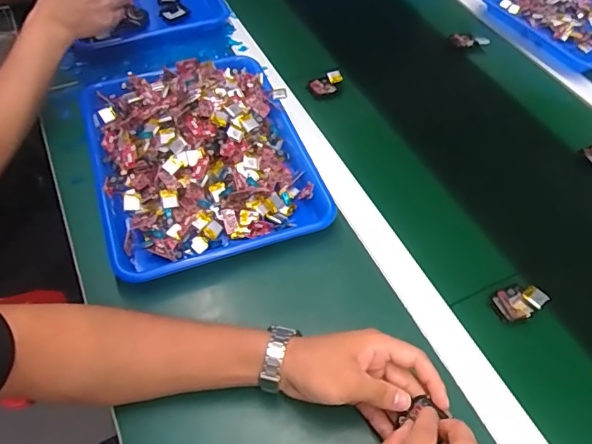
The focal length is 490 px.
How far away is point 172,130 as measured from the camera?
1.849 ft

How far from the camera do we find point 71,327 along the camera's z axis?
40.6 centimetres

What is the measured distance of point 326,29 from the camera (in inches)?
55.91

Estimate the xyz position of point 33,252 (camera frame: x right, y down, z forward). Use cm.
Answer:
(-41.2, 4.7, 76.5)

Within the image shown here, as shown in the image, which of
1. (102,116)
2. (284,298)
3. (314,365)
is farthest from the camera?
(102,116)

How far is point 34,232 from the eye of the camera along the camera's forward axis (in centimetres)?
76.8

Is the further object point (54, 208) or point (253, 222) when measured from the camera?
point (54, 208)

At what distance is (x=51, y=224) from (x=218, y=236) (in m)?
0.394

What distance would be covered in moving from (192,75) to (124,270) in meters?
0.305

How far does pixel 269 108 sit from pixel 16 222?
1.463 ft

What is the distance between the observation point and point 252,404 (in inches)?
17.09

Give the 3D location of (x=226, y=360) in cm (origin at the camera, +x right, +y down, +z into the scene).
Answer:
(-5.9, 11.7, 41.3)

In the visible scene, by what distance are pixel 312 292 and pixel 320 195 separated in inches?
4.37

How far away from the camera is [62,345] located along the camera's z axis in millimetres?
397

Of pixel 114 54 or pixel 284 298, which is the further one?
pixel 114 54

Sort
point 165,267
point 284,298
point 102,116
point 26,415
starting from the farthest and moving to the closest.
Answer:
point 26,415
point 102,116
point 284,298
point 165,267

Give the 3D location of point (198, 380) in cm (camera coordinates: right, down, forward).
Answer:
(-8.3, 13.5, 41.5)

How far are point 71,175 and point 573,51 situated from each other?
0.767 m

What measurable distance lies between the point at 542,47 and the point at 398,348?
2.004ft

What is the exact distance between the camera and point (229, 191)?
544 mm

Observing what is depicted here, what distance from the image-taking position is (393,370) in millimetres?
412

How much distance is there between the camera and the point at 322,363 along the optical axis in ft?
1.267

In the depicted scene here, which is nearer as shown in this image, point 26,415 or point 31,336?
point 31,336
